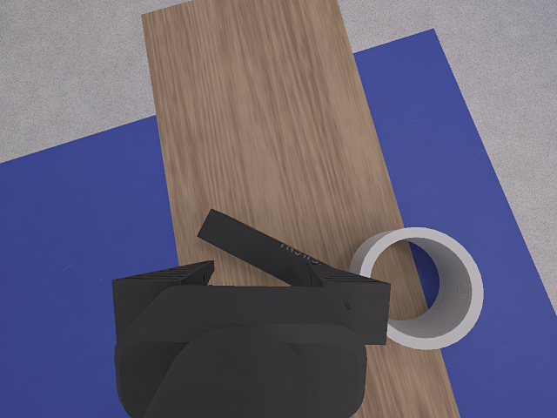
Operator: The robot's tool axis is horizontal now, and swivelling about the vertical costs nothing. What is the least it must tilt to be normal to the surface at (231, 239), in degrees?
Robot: 90 deg
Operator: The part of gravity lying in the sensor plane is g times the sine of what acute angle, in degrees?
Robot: 10 deg
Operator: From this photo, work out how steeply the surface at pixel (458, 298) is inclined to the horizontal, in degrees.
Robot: 90 deg
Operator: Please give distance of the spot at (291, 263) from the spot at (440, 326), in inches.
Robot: 5.1 inches
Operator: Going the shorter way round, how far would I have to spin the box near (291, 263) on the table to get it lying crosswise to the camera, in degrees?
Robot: 26 deg
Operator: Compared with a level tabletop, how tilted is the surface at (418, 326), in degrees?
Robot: 90 deg
